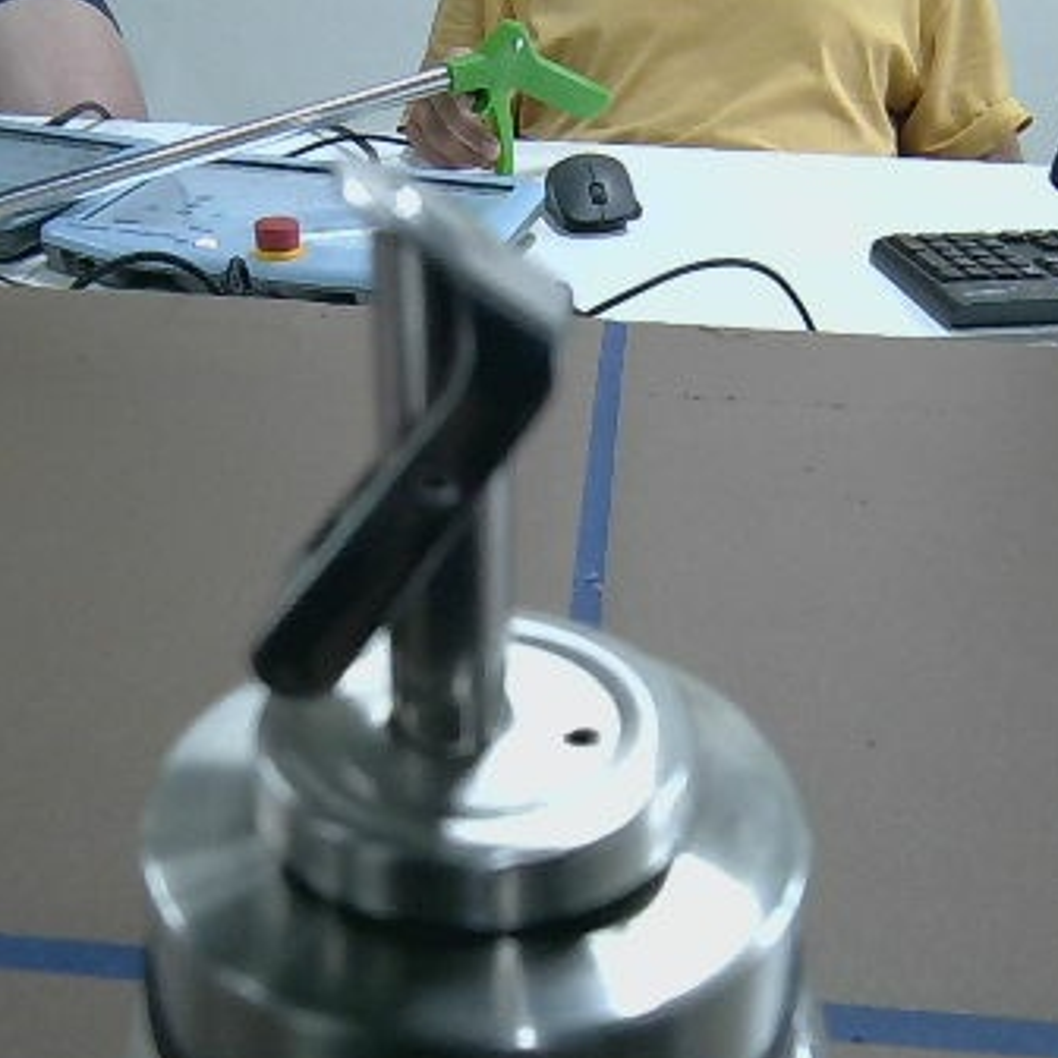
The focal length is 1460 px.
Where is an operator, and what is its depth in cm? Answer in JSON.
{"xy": [719, 4], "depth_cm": 131.3}
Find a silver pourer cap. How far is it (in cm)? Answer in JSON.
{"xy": [470, 810], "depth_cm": 10.1}
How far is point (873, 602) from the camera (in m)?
0.454
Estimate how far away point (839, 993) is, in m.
0.317
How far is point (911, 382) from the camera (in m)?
0.598
